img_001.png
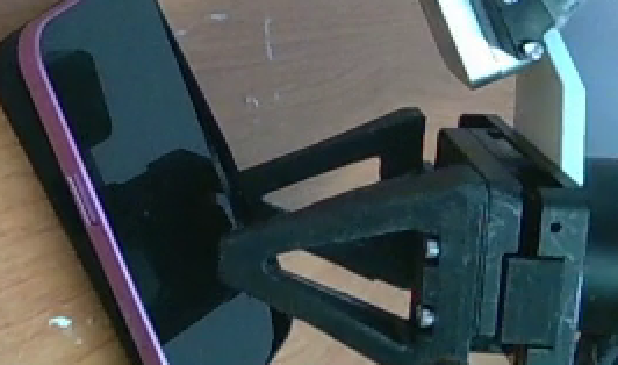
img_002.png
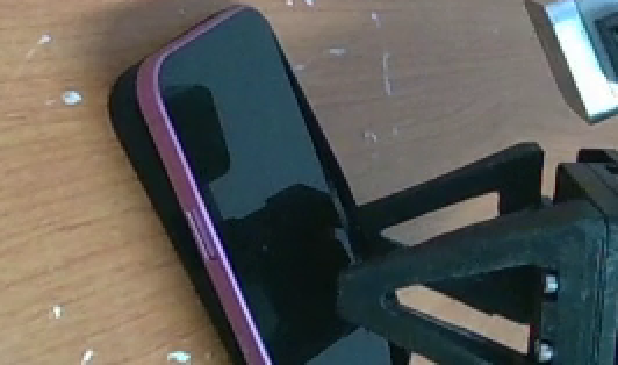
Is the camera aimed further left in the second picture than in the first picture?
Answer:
Yes.
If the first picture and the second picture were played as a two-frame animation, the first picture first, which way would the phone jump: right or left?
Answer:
Right.
